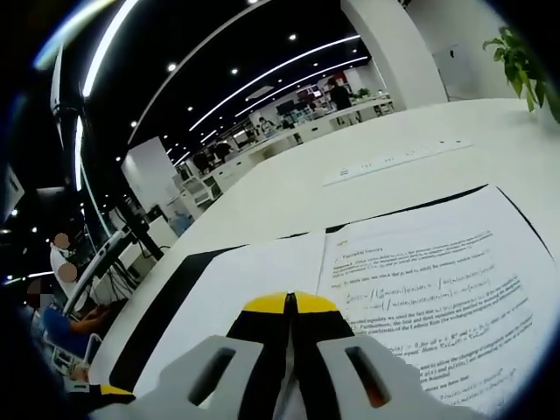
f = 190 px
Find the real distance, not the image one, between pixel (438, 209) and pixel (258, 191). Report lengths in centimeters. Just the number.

41.2

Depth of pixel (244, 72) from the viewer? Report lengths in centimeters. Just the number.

363.9

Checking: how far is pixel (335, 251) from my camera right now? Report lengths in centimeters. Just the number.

14.9

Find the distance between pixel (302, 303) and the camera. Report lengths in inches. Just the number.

3.6

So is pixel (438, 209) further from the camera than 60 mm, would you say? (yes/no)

Yes.

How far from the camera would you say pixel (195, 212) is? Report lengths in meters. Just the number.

3.149

